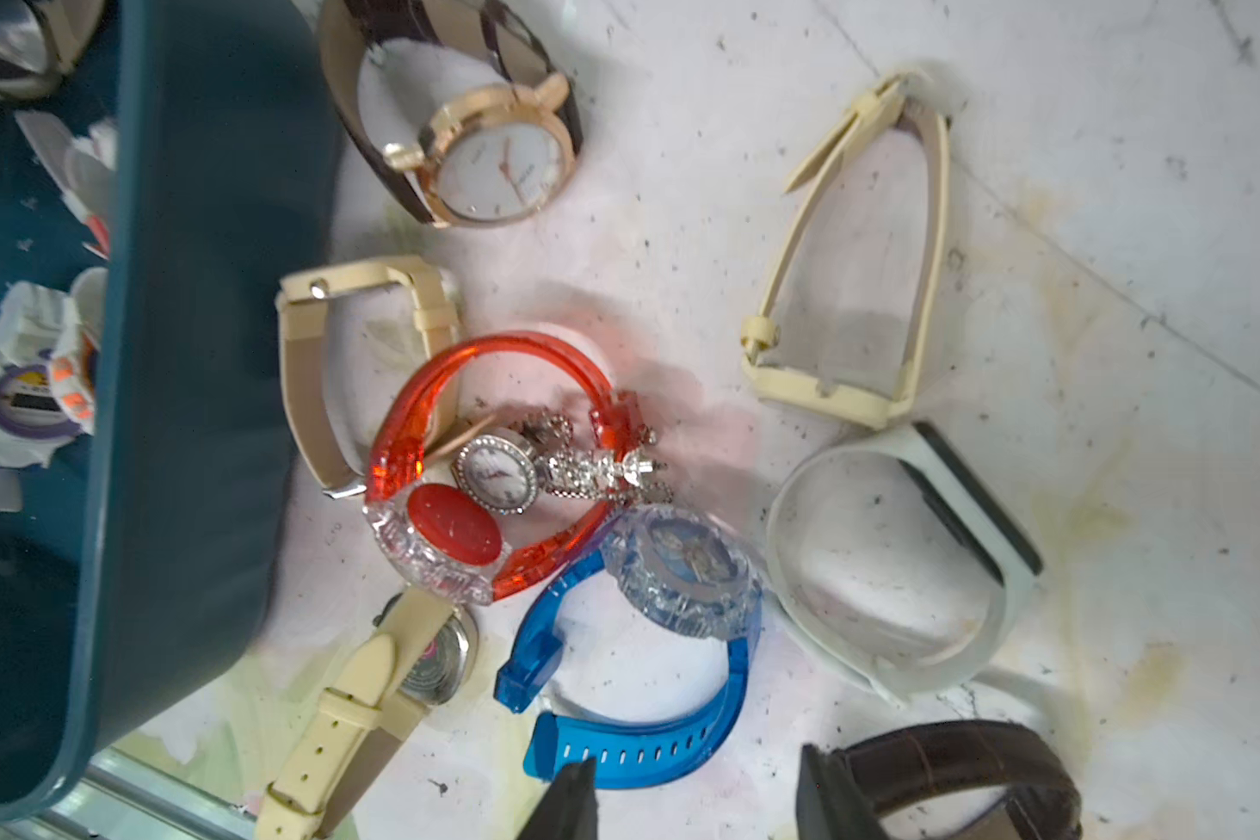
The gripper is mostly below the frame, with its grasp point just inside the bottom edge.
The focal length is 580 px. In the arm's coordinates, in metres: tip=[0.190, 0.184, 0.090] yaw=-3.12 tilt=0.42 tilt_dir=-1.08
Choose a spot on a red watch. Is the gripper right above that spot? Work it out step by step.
Red watch: at (398, 464)
Spot straight below the gripper: (739, 643)
Error right in the picture ≈ -0.094 m
Error up in the picture ≈ 0.042 m
Picture right, in the arm's axes = (cos(yaw), sin(yaw)) = (cos(-3.12), sin(-3.12)) = (-1.000, -0.022)
Picture up, in the arm's axes = (-sin(yaw), cos(yaw)) = (0.022, -1.000)
Move = error right * picture right + error up * picture up = -0.094 * (-1.000, -0.022) + 0.042 * (0.022, -1.000) = (0.095, -0.040) m
Target = tip + move = (0.190, 0.184) + (0.095, -0.040) = (0.285, 0.144) m
Length of the move = sqrt(0.095^2 + (-0.040)^2) = 0.103 m
Lined up (within 0.02 m)? 0.103 >= 0.02, so no
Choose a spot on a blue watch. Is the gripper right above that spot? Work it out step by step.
Blue watch: at (679, 565)
Spot straight below the gripper: (739, 643)
Error right in the picture ≈ -0.014 m
Error up in the picture ≈ 0.021 m
Picture right, in the arm's axes = (cos(yaw), sin(yaw)) = (cos(-3.12), sin(-3.12)) = (-1.000, -0.022)
Picture up, in the arm's axes = (-sin(yaw), cos(yaw)) = (0.022, -1.000)
Move = error right * picture right + error up * picture up = -0.014 * (-1.000, -0.022) + 0.021 * (0.022, -1.000) = (0.014, -0.021) m
Target = tip + move = (0.190, 0.184) + (0.014, -0.021) = (0.204, 0.163) m
Length of the move = sqrt(0.014^2 + (-0.021)^2) = 0.025 m
Lined up (within 0.02 m)? 0.025 >= 0.02, so no
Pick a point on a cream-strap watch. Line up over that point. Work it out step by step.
Cream-strap watch: at (886, 109)
Spot straight below the gripper: (739, 643)
Error right in the picture ≈ 0.033 m
Error up in the picture ≈ 0.123 m
Picture right, in the arm's axes = (cos(yaw), sin(yaw)) = (cos(-3.12), sin(-3.12)) = (-1.000, -0.022)
Picture up, in the arm's axes = (-sin(yaw), cos(yaw)) = (0.022, -1.000)
Move = error right * picture right + error up * picture up = 0.033 * (-1.000, -0.022) + 0.123 * (0.022, -1.000) = (-0.030, -0.124) m
Target = tip + move = (0.190, 0.184) + (-0.030, -0.124) = (0.160, 0.060) m
Length of the move = sqrt((-0.030)^2 + (-0.124)^2) = 0.128 m
Already lined up (within 0.02 m)? 0.128 >= 0.02, so no
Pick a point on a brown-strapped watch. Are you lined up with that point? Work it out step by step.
Brown-strapped watch: at (490, 159)
Spot straight below the gripper: (739, 643)
Error right in the picture ≈ -0.063 m
Error up in the picture ≈ 0.114 m
Picture right, in the arm's axes = (cos(yaw), sin(yaw)) = (cos(-3.12), sin(-3.12)) = (-1.000, -0.022)
Picture up, in the arm's axes = (-sin(yaw), cos(yaw)) = (0.022, -1.000)
Move = error right * picture right + error up * picture up = -0.063 * (-1.000, -0.022) + 0.114 * (0.022, -1.000) = (0.066, -0.113) m
Target = tip + move = (0.190, 0.184) + (0.066, -0.113) = (0.256, 0.071) m
Length of the move = sqrt(0.066^2 + (-0.113)^2) = 0.131 m
Lined up (within 0.02 m)? 0.131 >= 0.02, so no
